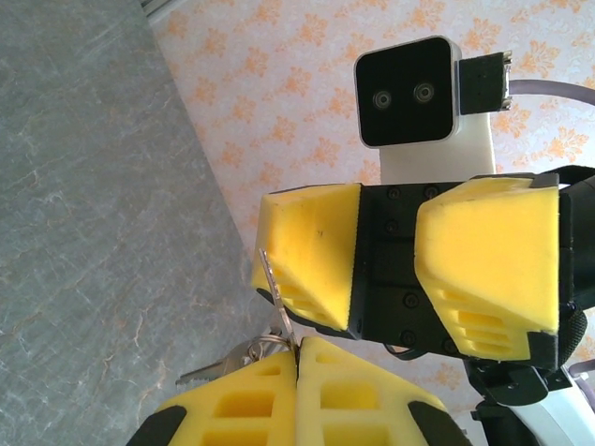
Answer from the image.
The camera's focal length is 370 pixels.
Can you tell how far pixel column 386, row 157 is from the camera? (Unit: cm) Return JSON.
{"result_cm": 17.0}

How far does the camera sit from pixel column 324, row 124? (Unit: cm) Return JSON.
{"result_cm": 69.7}

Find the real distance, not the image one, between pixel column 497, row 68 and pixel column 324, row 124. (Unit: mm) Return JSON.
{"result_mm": 564}

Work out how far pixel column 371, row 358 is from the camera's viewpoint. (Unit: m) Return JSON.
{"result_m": 0.767}

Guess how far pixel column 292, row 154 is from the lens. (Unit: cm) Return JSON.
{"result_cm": 72.7}

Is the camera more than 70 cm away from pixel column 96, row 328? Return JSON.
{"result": false}

